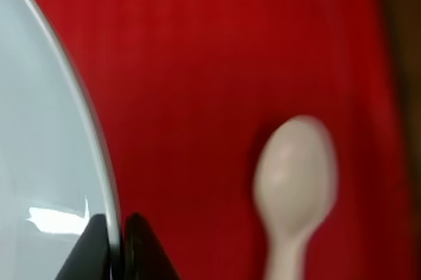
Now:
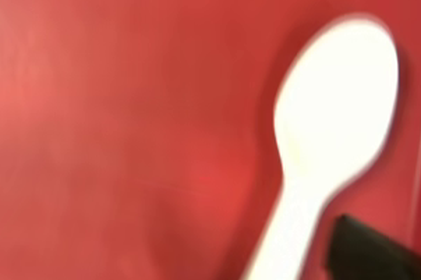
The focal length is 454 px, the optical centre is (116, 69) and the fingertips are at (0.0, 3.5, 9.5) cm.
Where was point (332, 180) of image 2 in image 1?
[303, 229]
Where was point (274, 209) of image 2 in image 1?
[268, 256]
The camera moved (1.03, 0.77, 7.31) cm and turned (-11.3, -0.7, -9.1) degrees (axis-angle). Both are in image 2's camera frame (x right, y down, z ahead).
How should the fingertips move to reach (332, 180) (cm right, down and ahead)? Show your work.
Match in image 1: (303, 229)
Lens distortion: small
With the camera's turn undone = (303, 229) rotated by (11.3, 0.7, 9.1) degrees = (280, 161)
Disparity in x = 280 - 332 = -52 px
Pixels from centre = 280 - 116 = 164 px
Depth = (focal length * move right - pixels from centre * move ahead) / disparity = (454 * 1.03 - 164 * 7.31) / (-52) = (467.62 - 1198.84) / (-52) = -731.22 / (-52) = 14.1 cm
Right of the camera = (x - centre x) * depth / focal length = (332 - 116) * 14.1 / 454 = 6.7 cm
Down from the camera = (y - centre y) * depth / focal length = (180 - 69) * 14.1 / 454 = 3.4 cm
Offset = (right, down, depth) - fingertips = (6.7, 3.4, 14.1) - (0.0, 3.5, 9.5) = (6.7, -0.1, 4.6) cm
Would the fingertips close on that exact spot? no
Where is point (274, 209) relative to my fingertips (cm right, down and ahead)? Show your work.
Match in image 1: (268, 256)
Lens distortion: small
With the camera's turn undone = (268, 256) rotated by (11.3, 0.7, 9.1) degrees = (242, 179)
Disparity in x = 242 - 274 = -32 px
Pixels from centre = 242 - 116 = 126 px
Depth = (focal length * move right - pixels from centre * move ahead) / disparity = (454 * 1.03 - 126 * 7.31) / (-32) = (467.62 - 921.06) / (-32) = -453.44 / (-32) = 14.2 cm
Right of the camera = (x - centre x) * depth / focal length = (274 - 116) * 14.2 / 454 = 4.9 cm
Down from the camera = (y - centre y) * depth / focal length = (209 - 69) * 14.2 / 454 = 4.4 cm
Offset = (right, down, depth) - fingertips = (4.9, 4.4, 14.2) - (0.0, 3.5, 9.5) = (4.9, 0.9, 4.7) cm
Would the fingertips close on that exact spot? no
